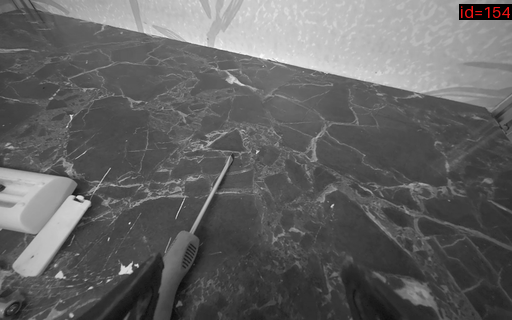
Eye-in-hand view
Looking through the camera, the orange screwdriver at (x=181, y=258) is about 14 centimeters away.
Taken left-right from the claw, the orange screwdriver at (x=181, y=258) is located 5 centimeters left.
